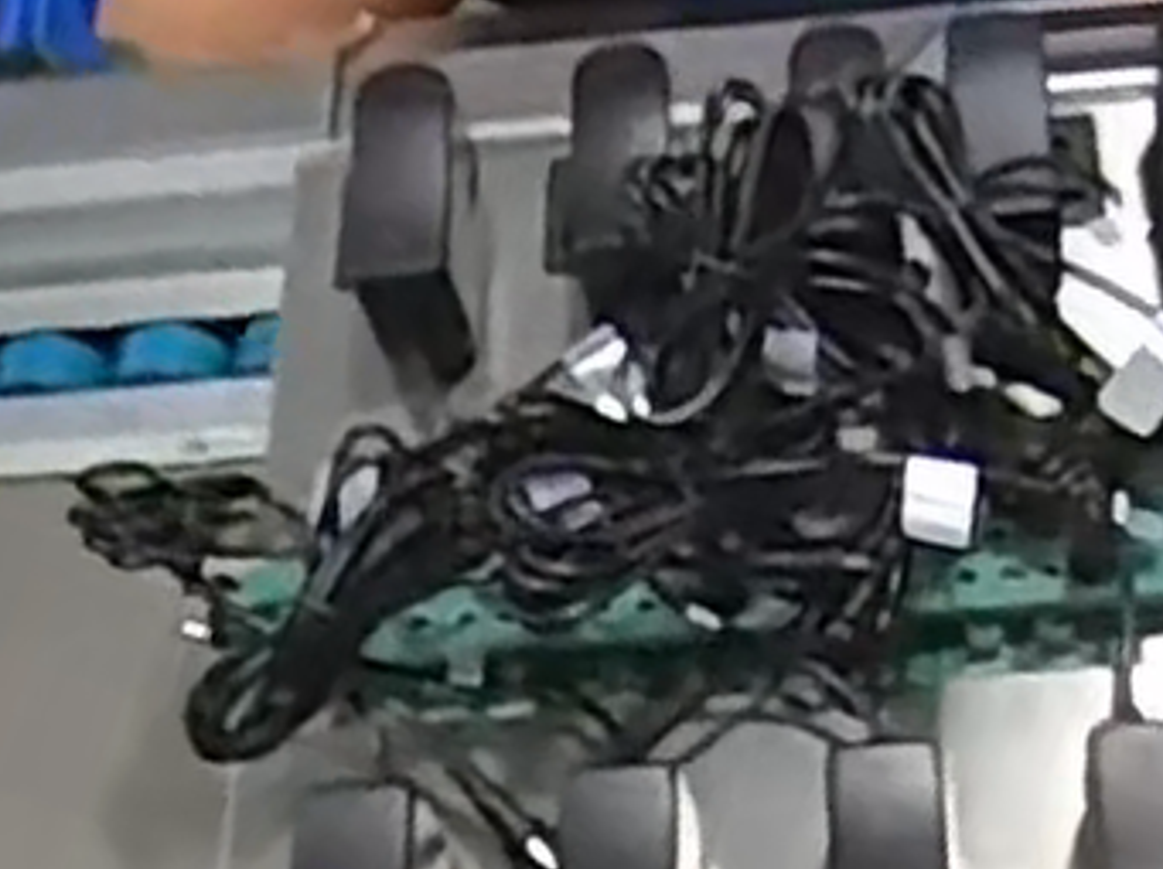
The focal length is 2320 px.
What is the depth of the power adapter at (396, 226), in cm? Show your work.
Opposite edges: (396, 61), (409, 380)
Real size ≈ 8.8 cm
Apparent size = √((409 − 396)² + (380 − 61)²) = 319 px
Depth = focal length × real size ÷ apparent size = 2320 × 8.8 ÷ 319 = 64.0 cm
